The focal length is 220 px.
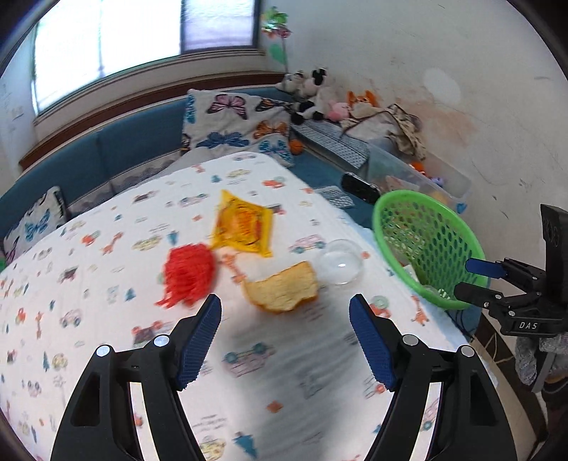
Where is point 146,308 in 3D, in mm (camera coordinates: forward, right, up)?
(220, -167, -82)

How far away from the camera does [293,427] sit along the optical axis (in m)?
0.15

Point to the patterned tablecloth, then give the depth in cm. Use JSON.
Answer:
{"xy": [107, 284], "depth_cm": 23.3}

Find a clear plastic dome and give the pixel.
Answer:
[341, 261]

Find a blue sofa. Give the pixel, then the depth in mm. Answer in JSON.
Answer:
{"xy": [107, 153], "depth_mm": 771}

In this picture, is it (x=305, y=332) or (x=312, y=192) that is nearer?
(x=305, y=332)

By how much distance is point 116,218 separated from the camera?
1.058 feet

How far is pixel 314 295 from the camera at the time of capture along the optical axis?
0.23 m

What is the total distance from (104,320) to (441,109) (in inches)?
48.18

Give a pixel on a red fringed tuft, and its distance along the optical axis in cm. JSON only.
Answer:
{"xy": [190, 271], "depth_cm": 21.1}

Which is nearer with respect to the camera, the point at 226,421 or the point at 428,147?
the point at 226,421

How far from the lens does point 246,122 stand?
38.90 inches

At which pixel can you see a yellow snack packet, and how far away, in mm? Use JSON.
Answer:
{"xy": [245, 223], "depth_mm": 282}

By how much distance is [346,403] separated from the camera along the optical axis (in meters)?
0.17

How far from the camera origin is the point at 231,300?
0.789ft

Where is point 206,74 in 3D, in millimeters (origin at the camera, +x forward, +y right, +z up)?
(1311, -627, 1361)

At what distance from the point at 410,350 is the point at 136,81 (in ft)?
6.40

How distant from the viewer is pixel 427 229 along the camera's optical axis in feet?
1.44

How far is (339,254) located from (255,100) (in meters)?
1.06

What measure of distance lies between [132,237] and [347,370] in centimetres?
35.7

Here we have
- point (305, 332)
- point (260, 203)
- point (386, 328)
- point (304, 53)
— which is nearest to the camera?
point (386, 328)

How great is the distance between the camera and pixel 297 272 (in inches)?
10.16
